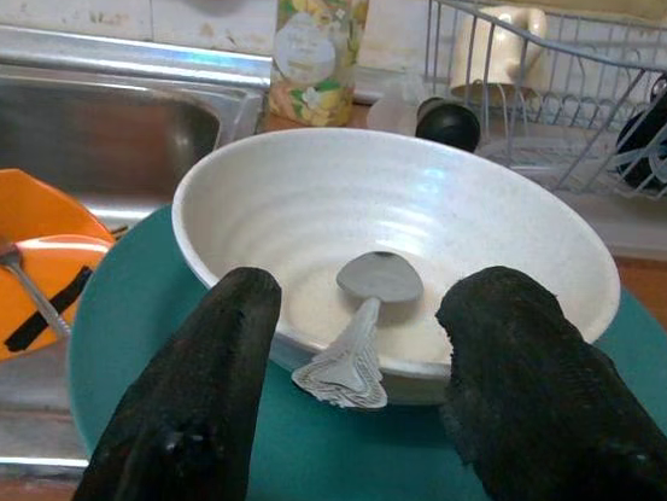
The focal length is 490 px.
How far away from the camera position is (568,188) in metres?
0.37

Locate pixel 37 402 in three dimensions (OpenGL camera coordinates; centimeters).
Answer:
(-10.7, -5.5, -17.5)

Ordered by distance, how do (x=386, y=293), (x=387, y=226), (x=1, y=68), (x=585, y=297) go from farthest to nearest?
(x=1, y=68), (x=387, y=226), (x=386, y=293), (x=585, y=297)

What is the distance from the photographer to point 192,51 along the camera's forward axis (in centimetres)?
53.6

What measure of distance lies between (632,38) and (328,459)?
59.9 cm

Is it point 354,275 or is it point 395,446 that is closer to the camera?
point 395,446

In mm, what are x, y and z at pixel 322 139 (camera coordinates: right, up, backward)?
(-6, 57, -248)

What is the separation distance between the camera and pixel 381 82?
21.25 inches

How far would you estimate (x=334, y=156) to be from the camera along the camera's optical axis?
9.90 inches

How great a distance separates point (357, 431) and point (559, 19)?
544 millimetres

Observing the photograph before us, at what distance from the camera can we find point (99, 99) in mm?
485

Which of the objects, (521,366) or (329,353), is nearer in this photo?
(521,366)

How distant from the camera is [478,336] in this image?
0.09 meters

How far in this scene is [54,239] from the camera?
0.45 metres

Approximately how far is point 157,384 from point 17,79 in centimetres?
54.2

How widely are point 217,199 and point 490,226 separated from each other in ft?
0.42

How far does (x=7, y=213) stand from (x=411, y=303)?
396mm

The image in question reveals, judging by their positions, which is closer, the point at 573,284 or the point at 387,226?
the point at 573,284

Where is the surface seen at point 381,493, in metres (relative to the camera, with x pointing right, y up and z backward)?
(0.015, -0.077, -0.157)

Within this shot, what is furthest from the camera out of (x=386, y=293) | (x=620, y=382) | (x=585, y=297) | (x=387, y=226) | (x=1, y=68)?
(x=1, y=68)

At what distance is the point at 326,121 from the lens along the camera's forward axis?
45.4 centimetres

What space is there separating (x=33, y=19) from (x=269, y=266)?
1.654ft

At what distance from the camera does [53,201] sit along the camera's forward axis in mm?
445
